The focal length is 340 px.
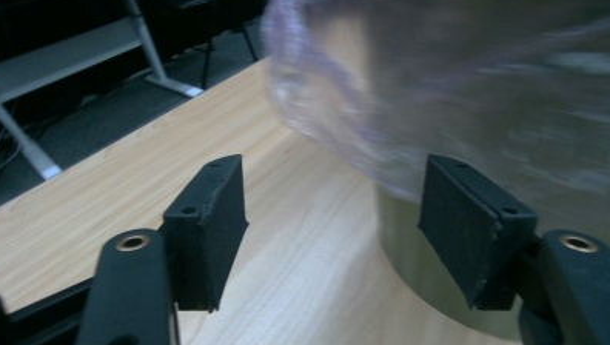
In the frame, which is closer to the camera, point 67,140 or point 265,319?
point 265,319

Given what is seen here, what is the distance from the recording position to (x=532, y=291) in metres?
0.070

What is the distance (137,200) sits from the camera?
0.299 metres

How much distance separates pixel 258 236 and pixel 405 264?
11.1cm

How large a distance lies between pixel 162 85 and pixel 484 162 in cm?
205.9

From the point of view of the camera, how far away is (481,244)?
0.255ft

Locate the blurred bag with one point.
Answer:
[475, 91]

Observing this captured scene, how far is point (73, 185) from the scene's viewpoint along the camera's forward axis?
12.81 inches

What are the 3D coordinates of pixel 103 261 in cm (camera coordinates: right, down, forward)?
(-3.9, 1.7, 6.4)

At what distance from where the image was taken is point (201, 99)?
17.08 inches

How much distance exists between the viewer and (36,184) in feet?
4.538

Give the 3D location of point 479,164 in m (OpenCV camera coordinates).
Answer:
(0.063, -0.003, 0.120)

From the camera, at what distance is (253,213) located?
274 mm

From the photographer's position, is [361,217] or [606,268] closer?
[606,268]

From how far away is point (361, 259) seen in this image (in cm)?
23.1

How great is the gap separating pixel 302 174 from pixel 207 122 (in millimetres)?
152

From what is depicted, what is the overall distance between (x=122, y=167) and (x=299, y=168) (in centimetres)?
18.3

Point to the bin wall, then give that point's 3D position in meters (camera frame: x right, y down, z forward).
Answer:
[419, 261], at (0.066, 0.051, 0.191)

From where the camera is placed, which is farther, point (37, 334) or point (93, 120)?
point (93, 120)
